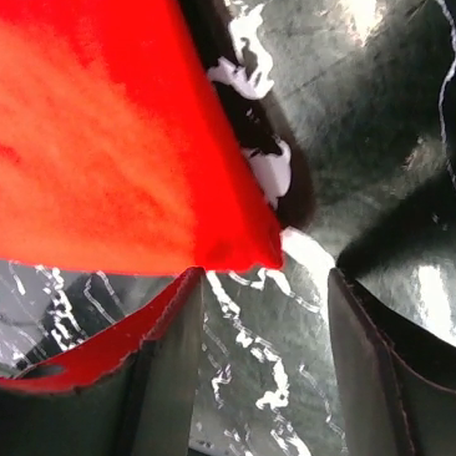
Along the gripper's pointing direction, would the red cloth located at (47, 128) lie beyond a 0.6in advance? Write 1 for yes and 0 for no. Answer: 1
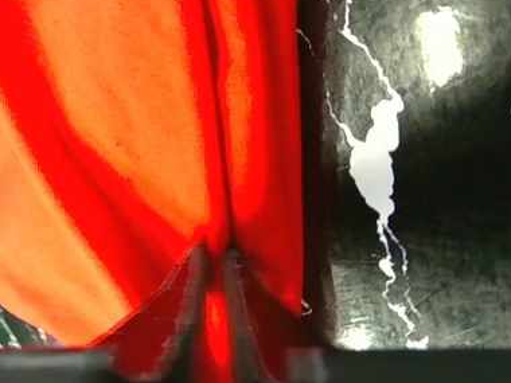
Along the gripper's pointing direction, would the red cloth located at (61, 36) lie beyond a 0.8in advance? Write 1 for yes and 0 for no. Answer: 1
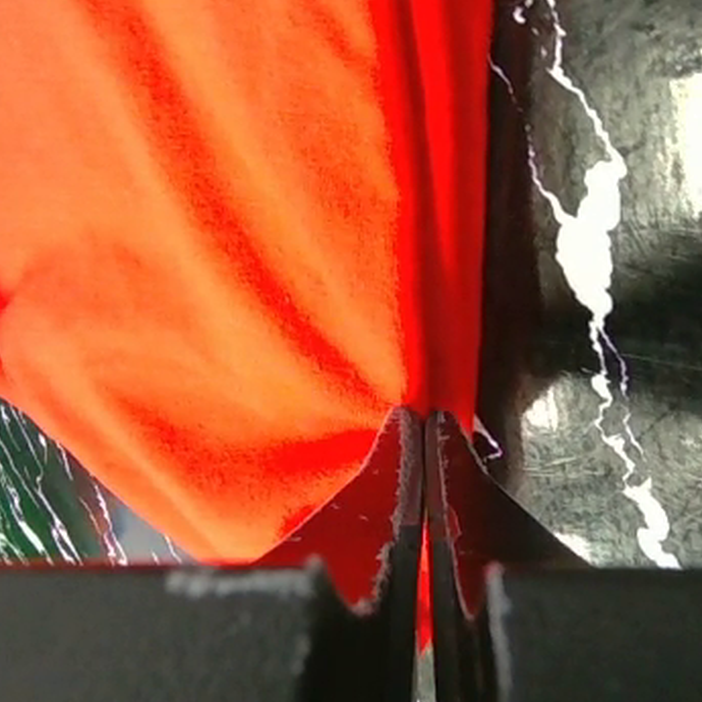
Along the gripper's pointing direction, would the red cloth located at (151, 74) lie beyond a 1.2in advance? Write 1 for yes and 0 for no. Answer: 1
